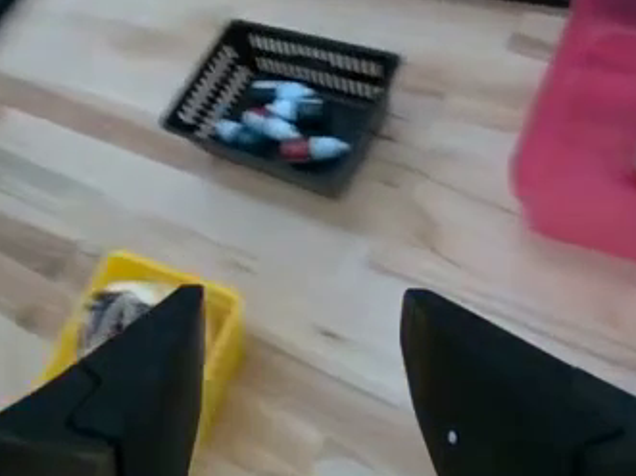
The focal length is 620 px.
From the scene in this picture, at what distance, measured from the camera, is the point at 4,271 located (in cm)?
52.0

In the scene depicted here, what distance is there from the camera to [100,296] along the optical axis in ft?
1.26

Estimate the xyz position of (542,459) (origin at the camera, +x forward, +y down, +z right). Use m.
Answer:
(0.069, 0.023, 0.023)

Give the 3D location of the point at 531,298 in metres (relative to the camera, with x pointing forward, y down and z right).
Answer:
(0.405, 0.037, 0.130)

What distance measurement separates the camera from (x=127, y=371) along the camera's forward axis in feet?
0.23

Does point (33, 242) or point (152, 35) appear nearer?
point (33, 242)

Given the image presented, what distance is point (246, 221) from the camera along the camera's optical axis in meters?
0.48

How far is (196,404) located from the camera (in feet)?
0.31

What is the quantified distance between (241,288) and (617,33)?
0.33 m

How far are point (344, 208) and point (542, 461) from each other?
1.305 feet

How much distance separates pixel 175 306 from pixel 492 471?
0.160 feet

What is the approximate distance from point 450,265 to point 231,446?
0.611 ft

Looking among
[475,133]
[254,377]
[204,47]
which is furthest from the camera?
[204,47]

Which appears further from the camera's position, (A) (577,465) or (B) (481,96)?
(B) (481,96)

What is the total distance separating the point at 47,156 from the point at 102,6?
0.622 feet

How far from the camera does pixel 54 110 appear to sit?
591 mm

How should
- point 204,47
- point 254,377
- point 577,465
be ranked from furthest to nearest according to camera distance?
point 204,47, point 254,377, point 577,465

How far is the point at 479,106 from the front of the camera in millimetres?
472

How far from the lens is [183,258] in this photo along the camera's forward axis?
0.48m

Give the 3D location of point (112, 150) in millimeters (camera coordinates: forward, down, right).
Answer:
(547, -79, -187)

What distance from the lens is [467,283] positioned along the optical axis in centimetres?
41.9

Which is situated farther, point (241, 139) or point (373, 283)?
point (241, 139)

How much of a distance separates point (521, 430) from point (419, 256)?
1.196ft
